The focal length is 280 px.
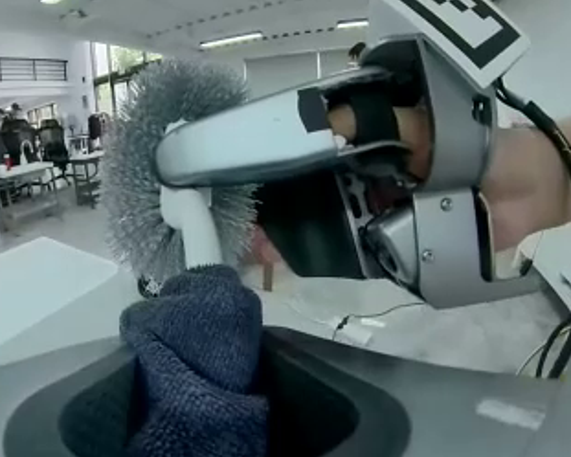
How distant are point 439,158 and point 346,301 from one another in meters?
1.882

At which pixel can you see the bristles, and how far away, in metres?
(145, 158), 0.115 metres

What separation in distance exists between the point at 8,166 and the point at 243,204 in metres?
3.911

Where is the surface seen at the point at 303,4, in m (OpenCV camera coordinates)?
(0.472, -3.374, 3.529)

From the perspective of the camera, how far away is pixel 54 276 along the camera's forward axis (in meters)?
0.906

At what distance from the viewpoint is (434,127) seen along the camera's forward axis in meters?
0.098

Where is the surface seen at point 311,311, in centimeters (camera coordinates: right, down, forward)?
(17.0, 51.7, 177.3)

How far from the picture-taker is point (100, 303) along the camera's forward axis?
3.085 ft

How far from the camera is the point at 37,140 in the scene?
2751 mm

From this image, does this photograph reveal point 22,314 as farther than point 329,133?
Yes

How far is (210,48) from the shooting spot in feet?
14.577

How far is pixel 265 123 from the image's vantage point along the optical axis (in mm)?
102

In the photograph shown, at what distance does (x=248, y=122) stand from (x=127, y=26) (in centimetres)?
520.0

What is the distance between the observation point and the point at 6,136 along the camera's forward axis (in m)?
2.234

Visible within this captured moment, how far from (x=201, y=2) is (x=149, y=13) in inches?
32.89

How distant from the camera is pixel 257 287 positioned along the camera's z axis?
1.980 m

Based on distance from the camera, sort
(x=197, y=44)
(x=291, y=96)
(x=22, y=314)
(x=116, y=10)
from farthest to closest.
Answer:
(x=197, y=44) → (x=116, y=10) → (x=22, y=314) → (x=291, y=96)

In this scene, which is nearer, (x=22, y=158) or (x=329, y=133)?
(x=329, y=133)
